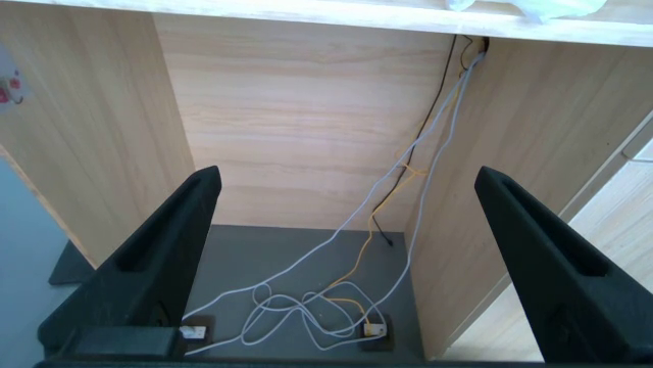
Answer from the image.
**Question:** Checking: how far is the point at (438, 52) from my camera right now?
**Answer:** Roughly 0.809 m

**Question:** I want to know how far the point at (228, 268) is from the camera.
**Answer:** Roughly 1.156 m

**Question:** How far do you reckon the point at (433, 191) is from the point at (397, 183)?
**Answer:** Roughly 0.128 m

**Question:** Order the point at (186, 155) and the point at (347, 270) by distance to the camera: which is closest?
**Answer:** The point at (186, 155)

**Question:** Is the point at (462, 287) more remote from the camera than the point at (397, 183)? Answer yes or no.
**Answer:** No

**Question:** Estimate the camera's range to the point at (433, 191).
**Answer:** Roughly 1.018 m

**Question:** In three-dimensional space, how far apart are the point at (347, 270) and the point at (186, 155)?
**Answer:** Roughly 0.623 m

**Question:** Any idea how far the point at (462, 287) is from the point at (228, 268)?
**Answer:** Roughly 0.724 m

